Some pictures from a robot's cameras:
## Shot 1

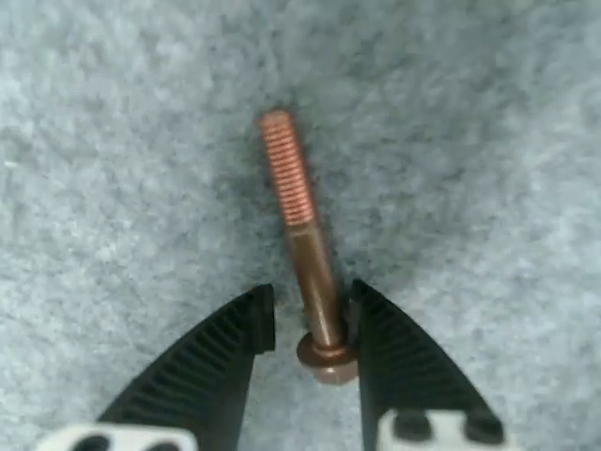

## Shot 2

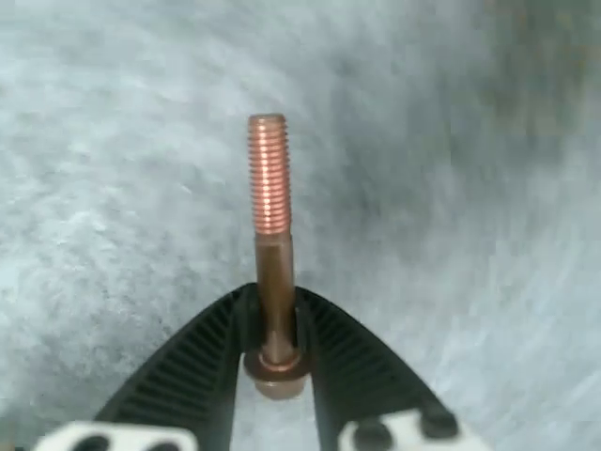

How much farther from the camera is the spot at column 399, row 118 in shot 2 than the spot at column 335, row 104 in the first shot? 4.5cm
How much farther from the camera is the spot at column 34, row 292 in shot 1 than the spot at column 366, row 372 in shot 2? 3.1cm
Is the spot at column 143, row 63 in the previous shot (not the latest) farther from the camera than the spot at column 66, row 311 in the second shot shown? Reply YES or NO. NO
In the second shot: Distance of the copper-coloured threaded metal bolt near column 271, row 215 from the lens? 10.5cm
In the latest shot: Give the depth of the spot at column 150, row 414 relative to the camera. 8.0cm
